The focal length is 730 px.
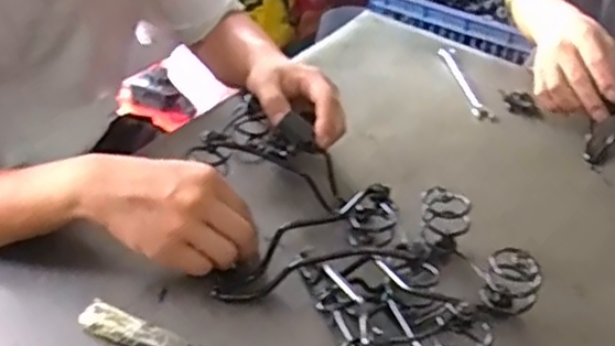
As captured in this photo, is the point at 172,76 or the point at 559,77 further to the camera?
the point at 172,76

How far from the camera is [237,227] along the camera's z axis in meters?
0.611

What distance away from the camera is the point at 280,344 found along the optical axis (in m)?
0.594

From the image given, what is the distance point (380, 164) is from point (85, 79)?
44.1cm

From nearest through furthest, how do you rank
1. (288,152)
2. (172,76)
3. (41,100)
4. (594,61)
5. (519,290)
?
1. (519,290)
2. (288,152)
3. (594,61)
4. (41,100)
5. (172,76)

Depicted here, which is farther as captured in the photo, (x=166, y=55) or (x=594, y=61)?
(x=166, y=55)

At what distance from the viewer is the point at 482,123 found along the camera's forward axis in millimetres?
890

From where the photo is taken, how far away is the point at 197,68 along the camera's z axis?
4.934ft

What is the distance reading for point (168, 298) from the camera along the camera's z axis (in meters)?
0.625

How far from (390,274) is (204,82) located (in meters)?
0.942

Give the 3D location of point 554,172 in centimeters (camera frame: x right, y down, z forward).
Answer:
(27.2, -0.1, 80.3)

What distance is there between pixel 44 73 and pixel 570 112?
64.8cm

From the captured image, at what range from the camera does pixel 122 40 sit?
987 millimetres

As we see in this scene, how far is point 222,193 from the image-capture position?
599 millimetres

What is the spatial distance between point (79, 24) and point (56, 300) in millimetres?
427

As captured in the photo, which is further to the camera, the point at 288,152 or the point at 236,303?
the point at 288,152

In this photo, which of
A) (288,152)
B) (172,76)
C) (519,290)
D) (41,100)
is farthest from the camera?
(172,76)

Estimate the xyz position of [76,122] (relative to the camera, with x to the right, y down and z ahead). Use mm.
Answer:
(-316, -69, 1003)

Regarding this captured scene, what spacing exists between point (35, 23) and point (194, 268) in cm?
41.5

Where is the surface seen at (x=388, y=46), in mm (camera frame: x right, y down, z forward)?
(114, -177, 1024)

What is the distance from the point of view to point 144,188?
1.960 ft

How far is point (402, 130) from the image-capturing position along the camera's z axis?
87.3 cm

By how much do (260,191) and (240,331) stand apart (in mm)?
192
